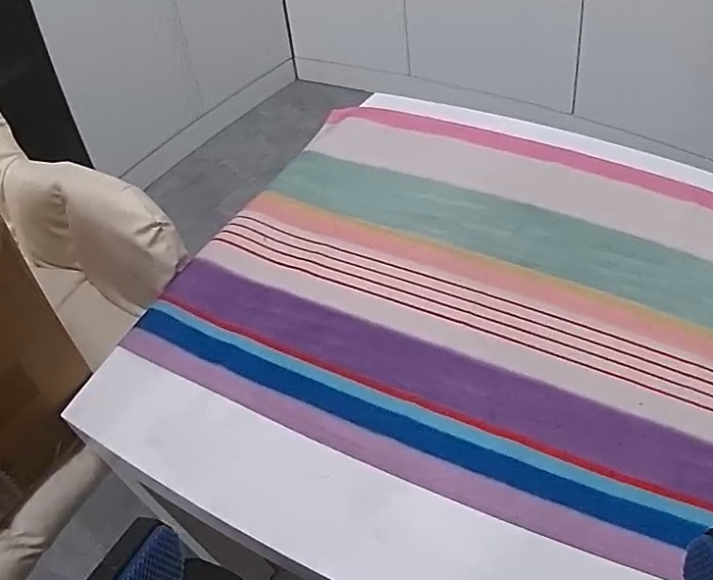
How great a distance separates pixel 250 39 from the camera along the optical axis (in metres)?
1.641

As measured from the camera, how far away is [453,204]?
576 millimetres

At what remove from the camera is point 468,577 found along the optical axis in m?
0.329

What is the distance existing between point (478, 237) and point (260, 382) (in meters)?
0.232

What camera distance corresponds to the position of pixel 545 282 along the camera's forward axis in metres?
0.489

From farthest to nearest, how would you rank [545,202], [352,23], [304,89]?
[304,89]
[352,23]
[545,202]

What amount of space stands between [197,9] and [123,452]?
135.4 cm

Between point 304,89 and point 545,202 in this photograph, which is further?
point 304,89

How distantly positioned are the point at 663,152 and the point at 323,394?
3.925ft

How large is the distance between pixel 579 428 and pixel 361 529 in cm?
16.5

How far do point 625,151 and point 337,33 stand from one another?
48.97 inches

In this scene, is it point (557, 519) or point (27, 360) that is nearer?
point (557, 519)

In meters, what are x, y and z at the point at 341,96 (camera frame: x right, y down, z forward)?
(-0.052, -0.574, 1.731)

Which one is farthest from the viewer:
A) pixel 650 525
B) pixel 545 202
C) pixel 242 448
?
pixel 545 202

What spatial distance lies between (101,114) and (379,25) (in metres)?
0.760

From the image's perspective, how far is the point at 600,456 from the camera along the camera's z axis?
370 mm

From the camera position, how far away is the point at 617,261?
0.497 meters

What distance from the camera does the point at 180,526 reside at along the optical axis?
574 millimetres

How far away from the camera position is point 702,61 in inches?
42.21

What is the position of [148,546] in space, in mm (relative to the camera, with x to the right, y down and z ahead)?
(-38, 44, 96)

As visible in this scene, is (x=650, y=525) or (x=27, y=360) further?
(x=27, y=360)

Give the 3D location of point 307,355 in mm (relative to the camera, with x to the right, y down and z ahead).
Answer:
(-38, 51, 468)

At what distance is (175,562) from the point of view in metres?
0.104
